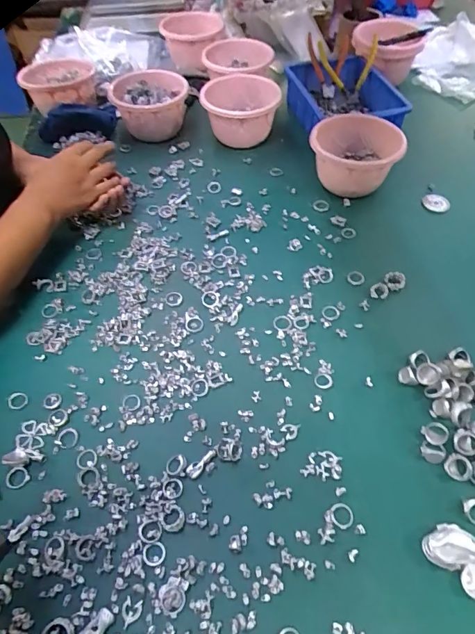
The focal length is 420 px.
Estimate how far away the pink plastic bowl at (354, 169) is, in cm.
72.5
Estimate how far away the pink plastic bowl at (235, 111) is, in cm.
82.0
